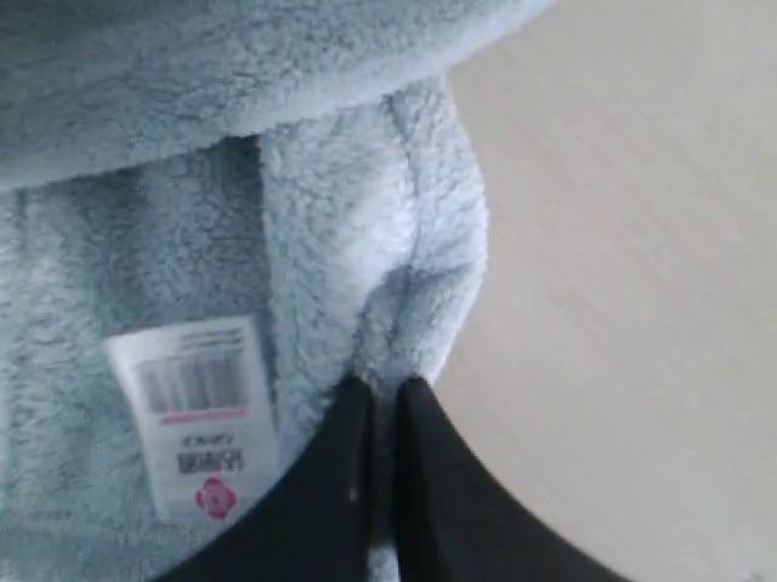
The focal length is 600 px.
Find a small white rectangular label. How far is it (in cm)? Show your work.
Pixel: (200, 412)
Edges: (140, 439), (271, 410)
Size in pixels = sqrt((271 - 140)**2 + (439 - 410)**2) = 134 px
True size ~ 2.9 cm
Depth = focal length * true size / size in pixels = 600 * 2.9 / 134 = 13.0 cm
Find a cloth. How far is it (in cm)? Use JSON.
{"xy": [412, 243], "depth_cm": 11.9}
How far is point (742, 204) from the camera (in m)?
0.128
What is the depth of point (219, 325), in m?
0.124
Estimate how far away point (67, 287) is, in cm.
12.5
